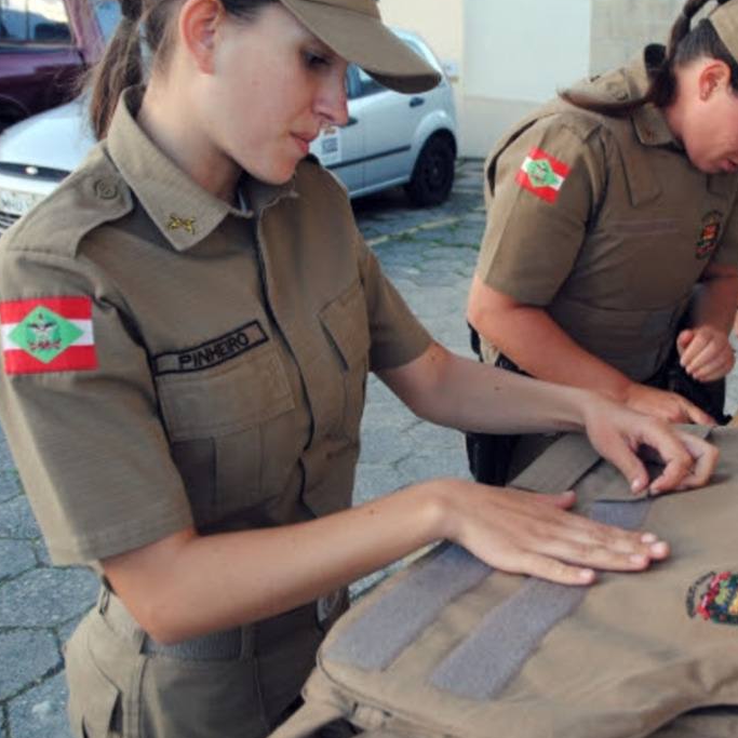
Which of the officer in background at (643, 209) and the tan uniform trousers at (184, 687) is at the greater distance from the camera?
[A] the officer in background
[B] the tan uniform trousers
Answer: A
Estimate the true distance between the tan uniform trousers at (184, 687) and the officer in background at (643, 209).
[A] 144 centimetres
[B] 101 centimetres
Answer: B
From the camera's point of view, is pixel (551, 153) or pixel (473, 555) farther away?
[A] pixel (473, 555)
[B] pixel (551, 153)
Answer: B
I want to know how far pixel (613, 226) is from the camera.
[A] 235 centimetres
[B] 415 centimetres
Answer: A
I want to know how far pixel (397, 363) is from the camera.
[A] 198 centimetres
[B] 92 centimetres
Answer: A
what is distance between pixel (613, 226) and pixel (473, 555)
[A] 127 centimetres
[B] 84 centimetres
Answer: B
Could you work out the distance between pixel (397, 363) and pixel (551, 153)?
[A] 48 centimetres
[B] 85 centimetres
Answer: A
